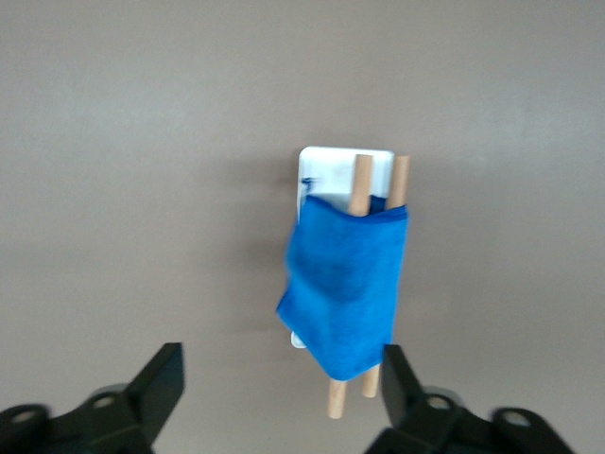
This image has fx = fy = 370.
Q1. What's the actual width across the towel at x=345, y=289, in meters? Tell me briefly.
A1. The physical width of the towel at x=345, y=289 comes out to 0.11 m.

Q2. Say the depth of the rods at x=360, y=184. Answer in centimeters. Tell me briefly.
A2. From the lens, the rods at x=360, y=184 is about 30 cm away.

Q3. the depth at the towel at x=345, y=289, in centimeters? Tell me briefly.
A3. In camera coordinates, the towel at x=345, y=289 has a depth of 31 cm.

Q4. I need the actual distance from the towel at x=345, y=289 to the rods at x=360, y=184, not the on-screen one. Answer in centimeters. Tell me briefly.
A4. From the towel at x=345, y=289 to the rods at x=360, y=184 it is 9 cm.

